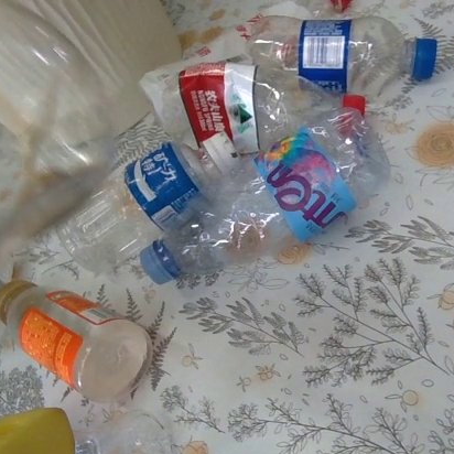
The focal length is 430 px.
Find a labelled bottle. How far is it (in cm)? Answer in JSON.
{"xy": [80, 341], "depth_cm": 27.9}
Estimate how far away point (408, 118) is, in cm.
35.6
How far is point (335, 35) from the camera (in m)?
0.345
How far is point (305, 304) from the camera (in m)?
0.309
